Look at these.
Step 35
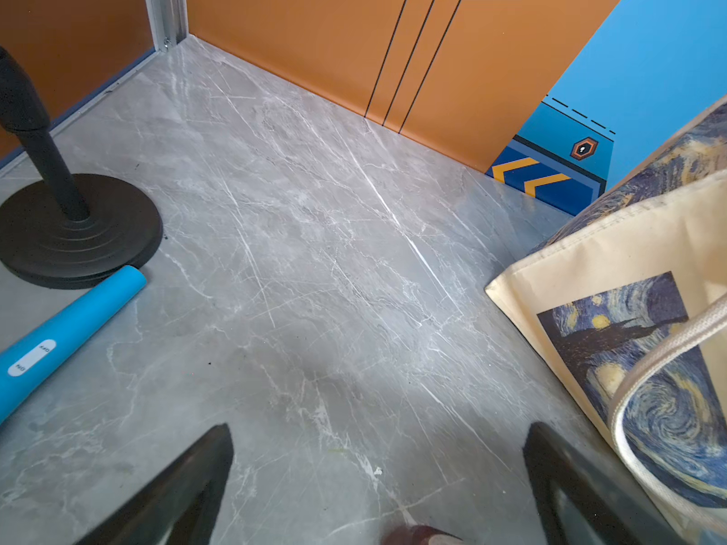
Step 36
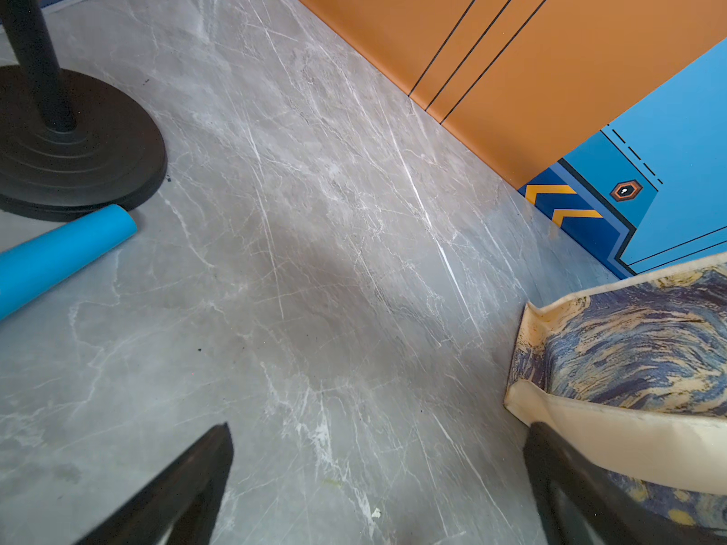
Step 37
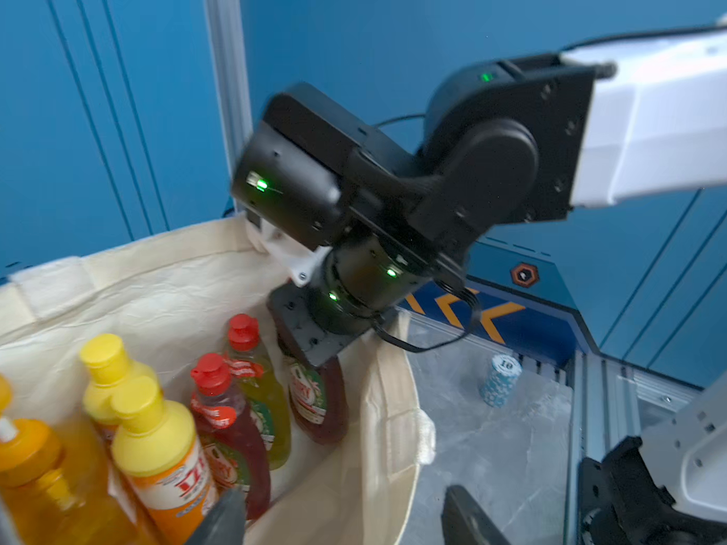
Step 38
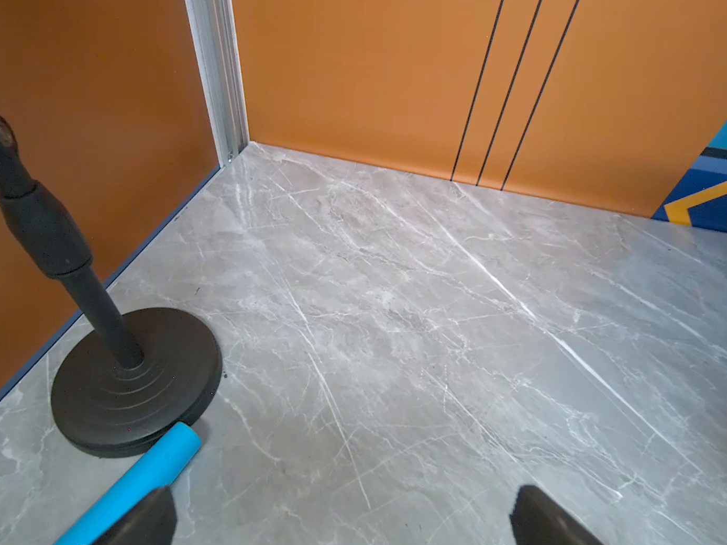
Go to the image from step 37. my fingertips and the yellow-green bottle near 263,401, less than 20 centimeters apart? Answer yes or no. No
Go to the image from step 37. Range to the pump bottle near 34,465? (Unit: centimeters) 21.5 centimeters
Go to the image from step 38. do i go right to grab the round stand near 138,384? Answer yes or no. No
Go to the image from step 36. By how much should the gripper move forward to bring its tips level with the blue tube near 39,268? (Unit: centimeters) 9.0 centimeters
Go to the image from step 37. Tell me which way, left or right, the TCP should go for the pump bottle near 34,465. Left
